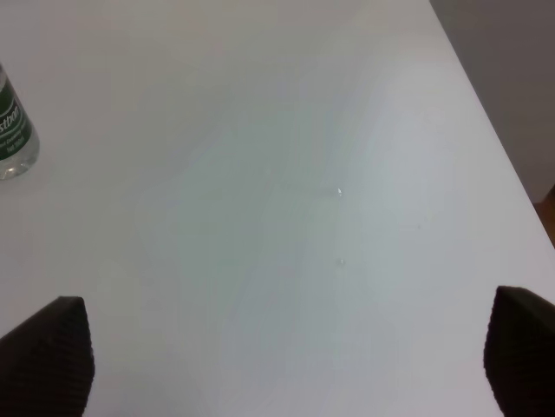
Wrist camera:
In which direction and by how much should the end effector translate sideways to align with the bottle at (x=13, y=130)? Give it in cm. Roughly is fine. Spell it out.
left by nineteen centimetres
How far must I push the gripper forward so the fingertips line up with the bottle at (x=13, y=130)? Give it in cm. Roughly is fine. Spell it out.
twenty-nine centimetres
